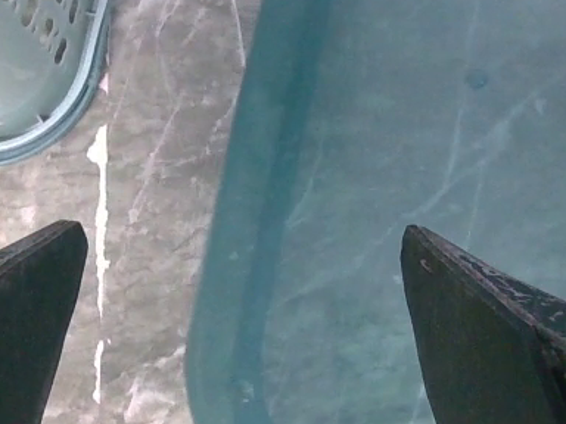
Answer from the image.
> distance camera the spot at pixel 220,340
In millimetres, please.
309 mm
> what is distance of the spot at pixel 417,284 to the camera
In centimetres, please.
14.1 cm
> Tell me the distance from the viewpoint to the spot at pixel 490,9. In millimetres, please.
353 mm
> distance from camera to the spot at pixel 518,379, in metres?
0.093 m
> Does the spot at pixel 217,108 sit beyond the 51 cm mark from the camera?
no
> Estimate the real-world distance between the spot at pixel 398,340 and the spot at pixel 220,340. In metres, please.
0.098 m
